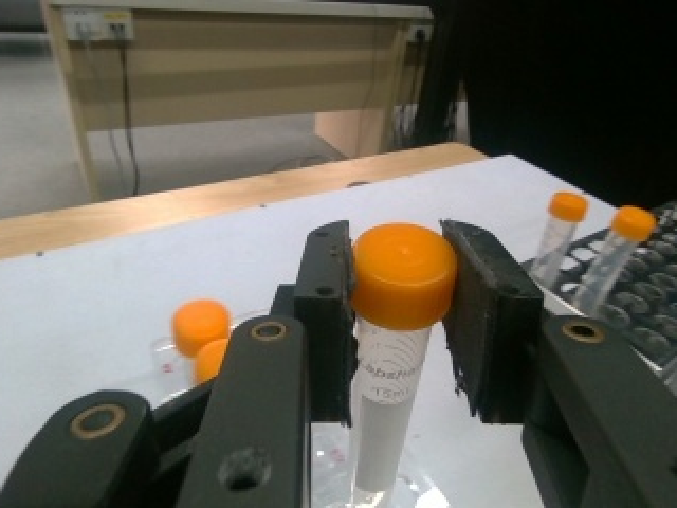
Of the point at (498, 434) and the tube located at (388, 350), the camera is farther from the point at (498, 434).
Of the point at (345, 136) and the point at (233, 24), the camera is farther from the point at (345, 136).
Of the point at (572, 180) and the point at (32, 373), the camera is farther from the point at (572, 180).
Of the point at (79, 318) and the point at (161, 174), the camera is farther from the point at (161, 174).
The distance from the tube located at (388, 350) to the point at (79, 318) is 30 cm.
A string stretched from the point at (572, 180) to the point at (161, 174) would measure 154 cm.
